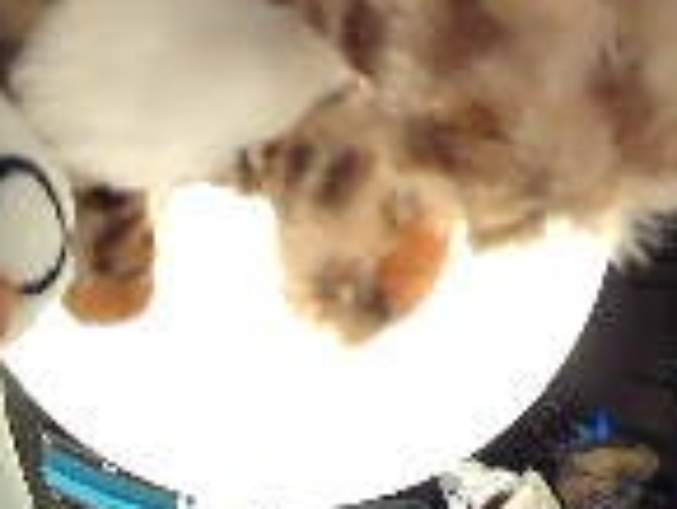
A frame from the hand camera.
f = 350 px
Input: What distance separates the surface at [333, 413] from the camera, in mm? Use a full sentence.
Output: The range from the camera to the surface at [333, 413] is 447 millimeters.
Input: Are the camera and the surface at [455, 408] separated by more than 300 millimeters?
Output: Yes
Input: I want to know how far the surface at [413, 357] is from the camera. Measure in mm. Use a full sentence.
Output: Looking through the camera, the surface at [413, 357] is about 456 millimeters away.
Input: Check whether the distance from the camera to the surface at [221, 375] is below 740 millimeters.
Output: Yes
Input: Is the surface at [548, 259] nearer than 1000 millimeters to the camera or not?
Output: Yes
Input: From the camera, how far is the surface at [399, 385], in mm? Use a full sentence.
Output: The surface at [399, 385] appears at a camera distance of 457 millimeters.
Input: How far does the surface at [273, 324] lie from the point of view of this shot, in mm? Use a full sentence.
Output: The photo places the surface at [273, 324] at a depth of 426 millimeters.
